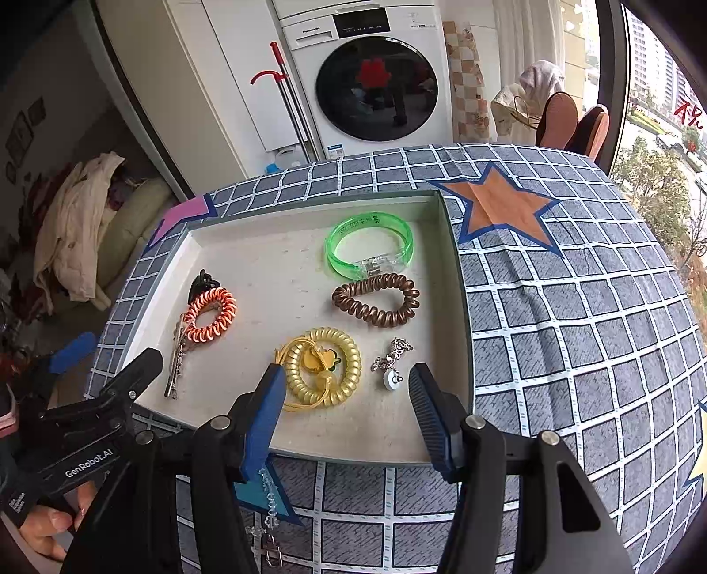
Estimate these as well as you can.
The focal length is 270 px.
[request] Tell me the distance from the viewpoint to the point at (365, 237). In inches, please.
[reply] About 9.6 in
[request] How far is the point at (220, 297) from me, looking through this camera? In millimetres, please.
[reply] About 227 mm
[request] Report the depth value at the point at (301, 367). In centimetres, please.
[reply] About 18.2 cm
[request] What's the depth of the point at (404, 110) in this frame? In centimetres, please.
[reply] About 90.4 cm
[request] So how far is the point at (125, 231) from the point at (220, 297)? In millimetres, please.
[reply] About 819 mm
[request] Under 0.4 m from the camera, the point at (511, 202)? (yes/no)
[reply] Yes
